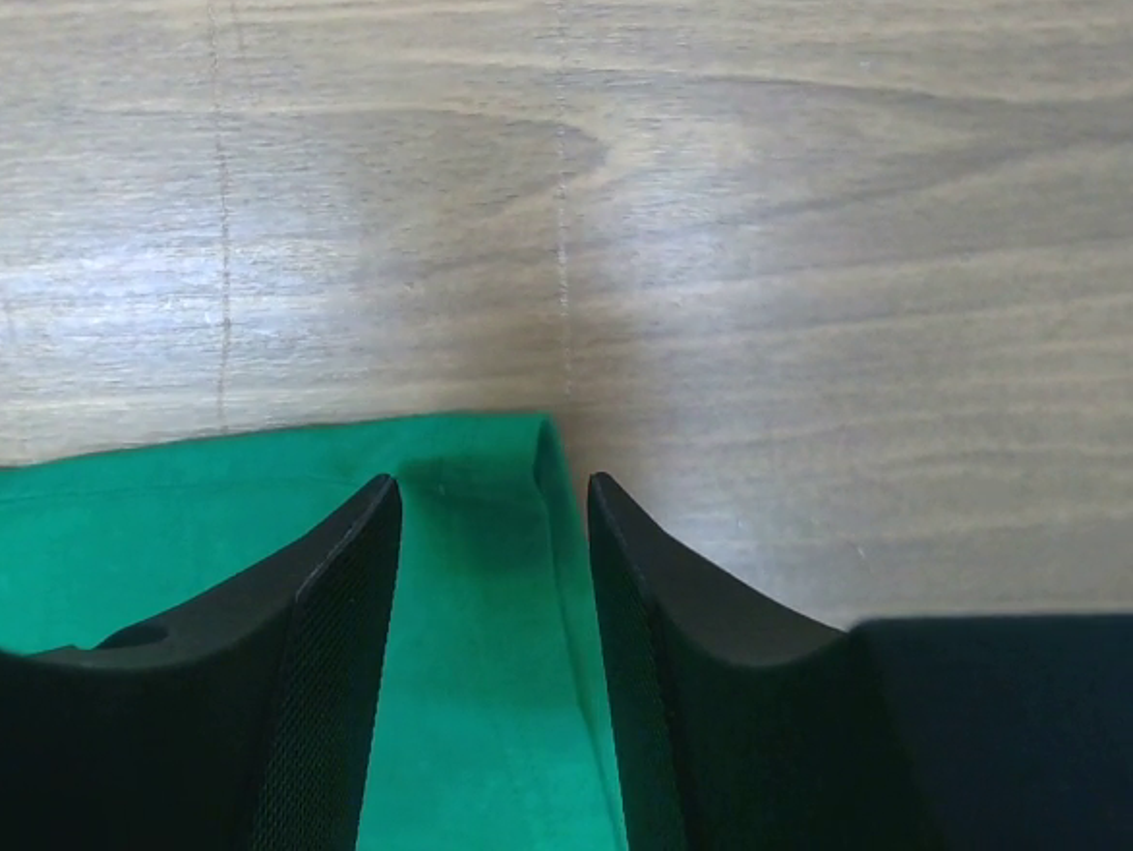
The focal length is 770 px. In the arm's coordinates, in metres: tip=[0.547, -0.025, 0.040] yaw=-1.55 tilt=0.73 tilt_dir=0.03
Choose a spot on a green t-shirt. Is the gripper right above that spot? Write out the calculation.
Green t-shirt: at (476, 579)
Going straight down, the gripper lands at: (494, 473)
Offset right in the picture ~ -0.004 m
Offset up in the picture ~ -0.024 m
Picture right, in the arm's axes = (cos(yaw), sin(yaw)) = (cos(-1.55), sin(-1.55)) = (0.021, -1.000)
Picture up, in the arm's axes = (-sin(yaw), cos(yaw)) = (1.000, 0.021)
Move = offset right * picture right + offset up * picture up = -0.004 * (0.021, -1.000) + (-0.024) * (1.000, 0.021) = (-0.024, 0.003) m
Target = tip + move = (0.547, -0.025) + (-0.024, 0.003) = (0.523, -0.022) m
Distance to move = sqrt((-0.024)**2 + 0.003**2) = 0.024 m
Lined up (within 0.02 m)? 0.024 >= 0.02, so no
